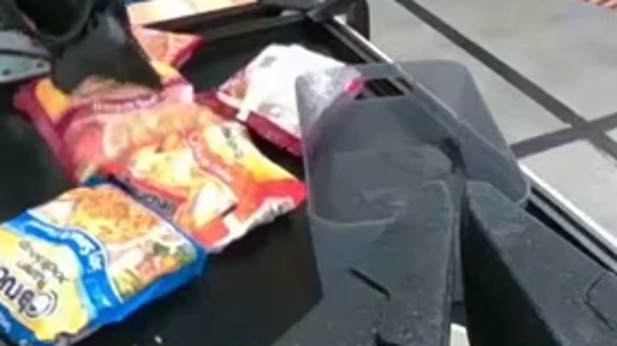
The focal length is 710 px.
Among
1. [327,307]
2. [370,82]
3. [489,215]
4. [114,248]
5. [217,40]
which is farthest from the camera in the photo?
[217,40]

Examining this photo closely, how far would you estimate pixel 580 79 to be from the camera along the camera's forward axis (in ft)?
7.73

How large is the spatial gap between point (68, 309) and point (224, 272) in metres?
0.10

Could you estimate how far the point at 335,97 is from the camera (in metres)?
0.58

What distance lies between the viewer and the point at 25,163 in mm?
633

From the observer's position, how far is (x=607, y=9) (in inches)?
110.23

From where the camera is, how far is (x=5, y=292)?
18.73 inches

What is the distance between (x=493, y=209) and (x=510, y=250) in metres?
0.01

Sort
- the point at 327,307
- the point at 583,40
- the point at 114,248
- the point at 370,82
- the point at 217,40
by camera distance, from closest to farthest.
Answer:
the point at 327,307 → the point at 114,248 → the point at 370,82 → the point at 217,40 → the point at 583,40

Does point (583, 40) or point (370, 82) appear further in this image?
point (583, 40)

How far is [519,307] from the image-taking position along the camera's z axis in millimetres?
74

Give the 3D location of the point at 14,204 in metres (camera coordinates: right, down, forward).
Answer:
(-0.222, 0.022, 0.585)

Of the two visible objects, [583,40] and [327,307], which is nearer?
[327,307]

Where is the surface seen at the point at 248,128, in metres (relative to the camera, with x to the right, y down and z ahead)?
(-0.050, -0.040, 0.633)

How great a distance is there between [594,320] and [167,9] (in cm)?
84.5

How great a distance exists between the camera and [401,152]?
0.60 meters

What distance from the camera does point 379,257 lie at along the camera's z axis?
8.0cm

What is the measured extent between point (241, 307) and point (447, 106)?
0.23m

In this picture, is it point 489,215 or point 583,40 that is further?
point 583,40

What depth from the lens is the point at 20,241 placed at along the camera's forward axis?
50.9 cm

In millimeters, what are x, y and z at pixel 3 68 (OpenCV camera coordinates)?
(-297, -104, 740)

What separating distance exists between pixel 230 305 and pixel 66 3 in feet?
0.79

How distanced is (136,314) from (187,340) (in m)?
0.04
